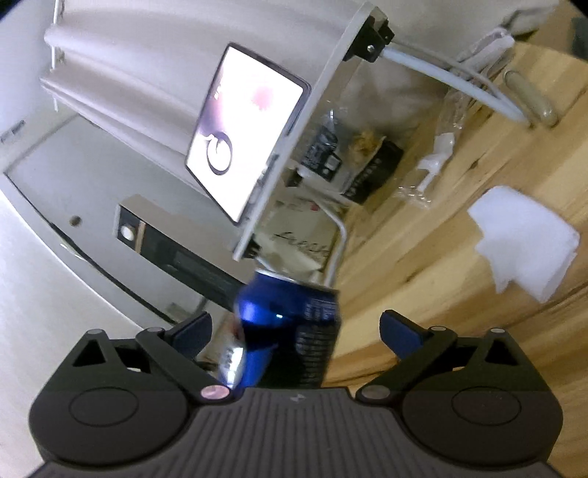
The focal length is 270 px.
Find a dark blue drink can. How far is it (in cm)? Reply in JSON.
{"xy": [286, 324], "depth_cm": 13.9}
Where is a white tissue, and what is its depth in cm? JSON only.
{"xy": [529, 246], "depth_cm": 13.9}
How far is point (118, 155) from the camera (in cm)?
85.5
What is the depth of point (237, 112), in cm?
34.0
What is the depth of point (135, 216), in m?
0.573
